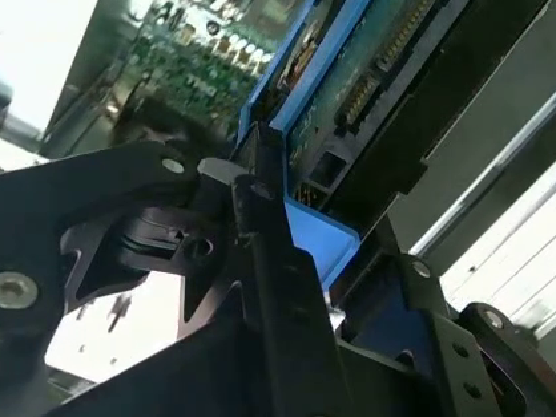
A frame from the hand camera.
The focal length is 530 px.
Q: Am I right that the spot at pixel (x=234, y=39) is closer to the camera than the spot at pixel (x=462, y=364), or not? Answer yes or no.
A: no
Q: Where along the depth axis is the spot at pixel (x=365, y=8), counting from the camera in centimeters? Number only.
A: 14
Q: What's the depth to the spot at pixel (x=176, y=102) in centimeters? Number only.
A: 45
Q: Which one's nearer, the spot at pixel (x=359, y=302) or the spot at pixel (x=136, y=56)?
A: spot at pixel (x=359, y=302)
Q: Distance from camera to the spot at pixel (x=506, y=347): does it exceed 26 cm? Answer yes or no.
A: no
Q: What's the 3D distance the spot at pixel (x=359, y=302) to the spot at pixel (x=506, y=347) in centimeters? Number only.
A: 4
